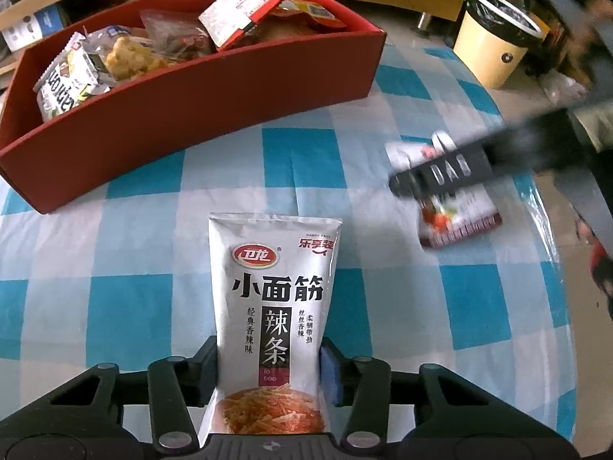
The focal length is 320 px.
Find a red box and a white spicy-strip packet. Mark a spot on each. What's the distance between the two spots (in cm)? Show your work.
Red box: at (161, 113), depth ≈ 16.8 cm
White spicy-strip packet: at (273, 266), depth ≈ 14.9 cm
Offset in the image plane ≈ 11.5 cm
Depth offset = 16.8 − 14.9 = 1.9 cm
Total distance = √(offset in the image plane² + depth offset²) = √(11.5² + 1.9²) = 11.7 cm
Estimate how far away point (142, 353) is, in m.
0.159
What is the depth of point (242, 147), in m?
0.209
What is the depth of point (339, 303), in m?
0.173
